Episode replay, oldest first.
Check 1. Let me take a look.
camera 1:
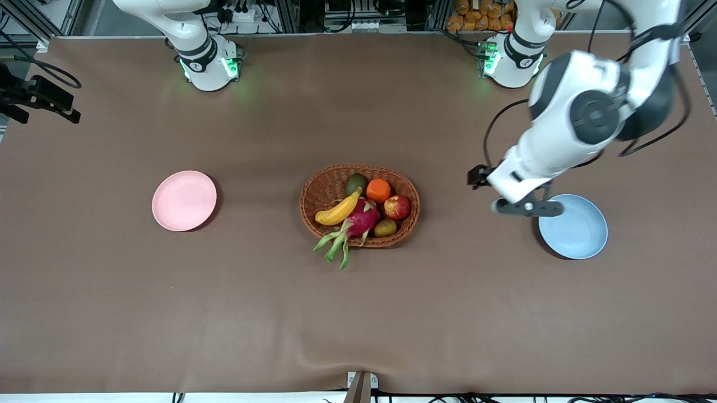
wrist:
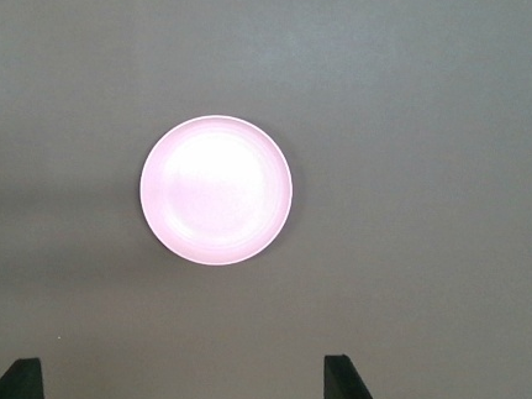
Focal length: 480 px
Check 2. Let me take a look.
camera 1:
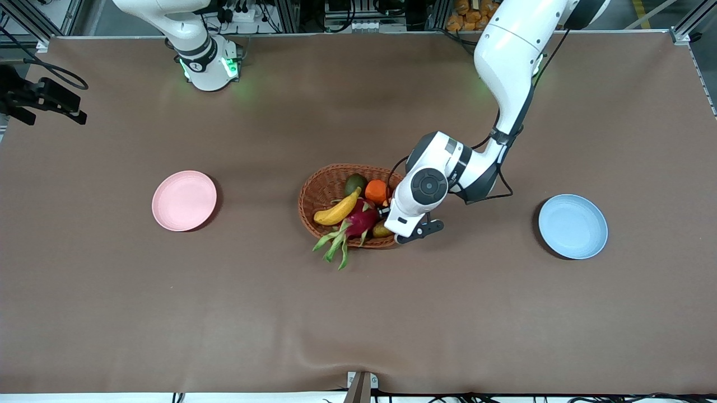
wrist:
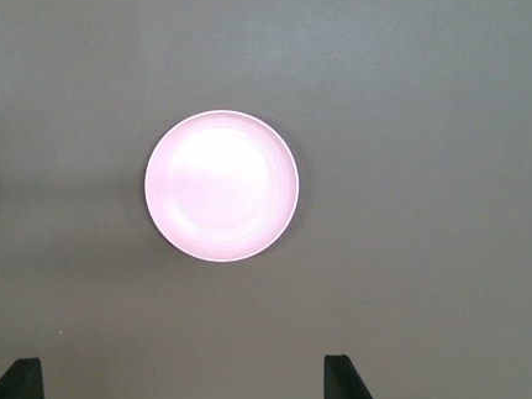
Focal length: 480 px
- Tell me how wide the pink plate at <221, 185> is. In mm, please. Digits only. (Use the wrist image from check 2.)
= 198
